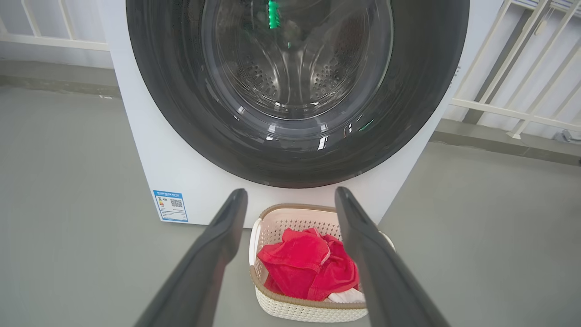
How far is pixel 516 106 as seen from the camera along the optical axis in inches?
51.13

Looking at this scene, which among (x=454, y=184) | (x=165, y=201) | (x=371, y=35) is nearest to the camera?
(x=371, y=35)

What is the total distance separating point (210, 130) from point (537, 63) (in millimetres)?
1736

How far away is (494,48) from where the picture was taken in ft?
3.725

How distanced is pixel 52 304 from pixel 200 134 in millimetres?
434

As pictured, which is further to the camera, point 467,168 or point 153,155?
point 467,168

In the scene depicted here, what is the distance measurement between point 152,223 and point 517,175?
1.554 metres

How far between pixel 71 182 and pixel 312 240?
0.716 meters

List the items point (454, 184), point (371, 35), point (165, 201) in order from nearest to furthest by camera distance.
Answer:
1. point (371, 35)
2. point (165, 201)
3. point (454, 184)

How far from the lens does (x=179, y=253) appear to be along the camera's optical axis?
1.681 feet

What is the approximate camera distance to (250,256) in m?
0.396

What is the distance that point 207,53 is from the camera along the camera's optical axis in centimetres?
35.0

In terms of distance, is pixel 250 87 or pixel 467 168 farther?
pixel 467 168

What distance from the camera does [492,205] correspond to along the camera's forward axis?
838 millimetres

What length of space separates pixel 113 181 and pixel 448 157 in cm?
139.5

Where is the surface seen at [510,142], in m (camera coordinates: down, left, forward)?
(-0.103, -1.286, 1.266)

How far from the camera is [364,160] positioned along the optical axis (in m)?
0.414

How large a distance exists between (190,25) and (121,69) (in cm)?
13.8

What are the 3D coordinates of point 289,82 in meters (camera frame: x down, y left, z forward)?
(-0.142, 0.003, 0.411)

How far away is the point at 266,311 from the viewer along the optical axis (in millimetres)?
415

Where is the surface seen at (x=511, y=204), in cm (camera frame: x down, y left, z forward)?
(17.8, -88.0, 86.2)

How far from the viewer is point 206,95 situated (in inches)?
14.39

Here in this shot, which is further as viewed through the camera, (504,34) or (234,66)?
(504,34)
